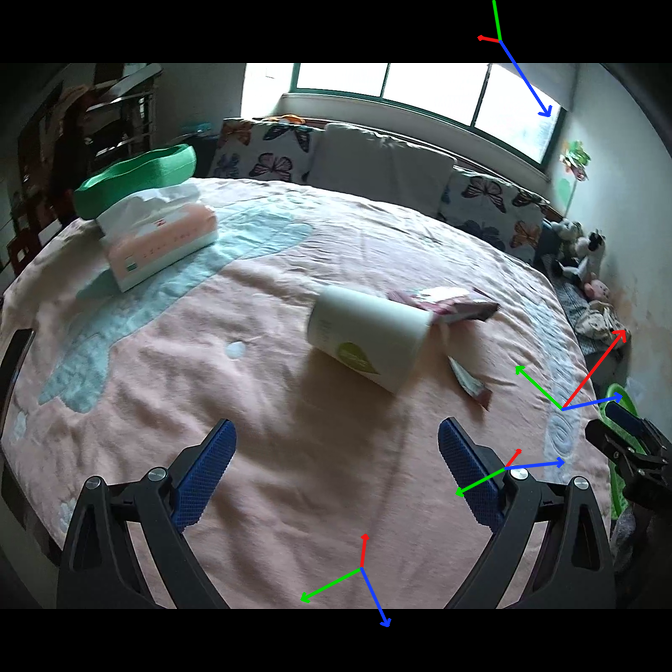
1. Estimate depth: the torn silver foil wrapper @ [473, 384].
22.5 cm.
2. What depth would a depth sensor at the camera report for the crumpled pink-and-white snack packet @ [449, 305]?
23.7 cm.
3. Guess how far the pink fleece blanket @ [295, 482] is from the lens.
15.4 cm.
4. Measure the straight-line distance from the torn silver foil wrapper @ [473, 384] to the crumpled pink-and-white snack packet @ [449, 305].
8.1 cm.
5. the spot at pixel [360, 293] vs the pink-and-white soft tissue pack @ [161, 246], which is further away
The pink-and-white soft tissue pack @ [161, 246].
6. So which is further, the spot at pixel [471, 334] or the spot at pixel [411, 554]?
The spot at pixel [471, 334].
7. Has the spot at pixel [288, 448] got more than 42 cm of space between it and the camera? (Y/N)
N.
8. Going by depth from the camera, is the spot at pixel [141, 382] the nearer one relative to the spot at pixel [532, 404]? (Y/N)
Y.
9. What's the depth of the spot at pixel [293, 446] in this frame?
17.0 cm.
